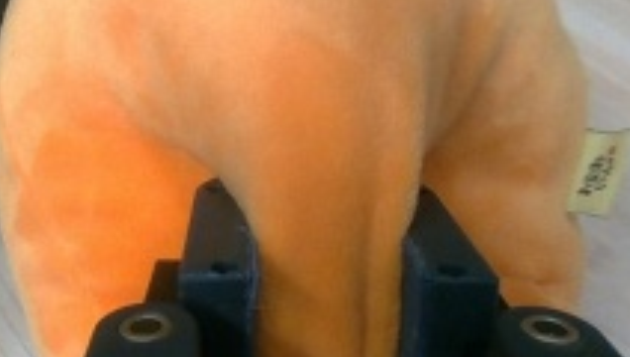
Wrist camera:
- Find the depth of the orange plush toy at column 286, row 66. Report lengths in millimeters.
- 82 mm.
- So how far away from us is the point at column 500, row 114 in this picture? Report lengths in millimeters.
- 112 mm.
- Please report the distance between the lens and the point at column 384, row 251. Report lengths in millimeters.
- 87 mm.
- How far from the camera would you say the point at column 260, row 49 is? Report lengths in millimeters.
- 82 mm.
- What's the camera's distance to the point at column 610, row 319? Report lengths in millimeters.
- 174 mm.
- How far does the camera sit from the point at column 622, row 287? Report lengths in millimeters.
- 178 mm.
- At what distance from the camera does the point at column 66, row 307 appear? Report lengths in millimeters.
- 98 mm.
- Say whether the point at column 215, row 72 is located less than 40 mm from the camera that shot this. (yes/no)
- No.
